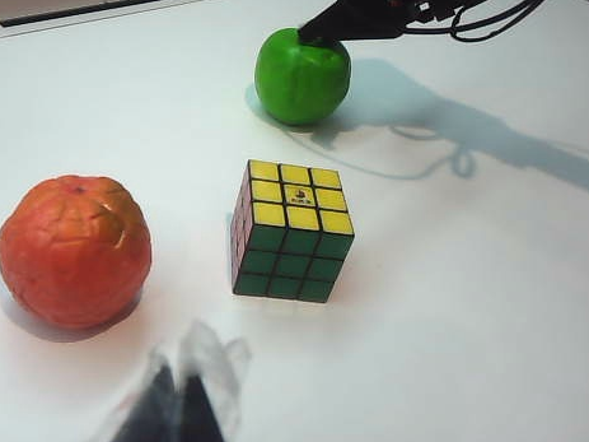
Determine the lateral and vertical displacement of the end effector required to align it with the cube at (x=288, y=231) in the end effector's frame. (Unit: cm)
Move the gripper 3.7 cm to the right and 10.3 cm down.

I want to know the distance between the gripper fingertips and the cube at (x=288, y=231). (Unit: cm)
About 21.7 cm straight-line.

